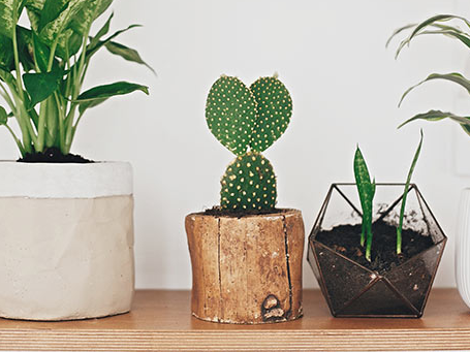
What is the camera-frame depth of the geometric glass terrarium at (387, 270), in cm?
91.2
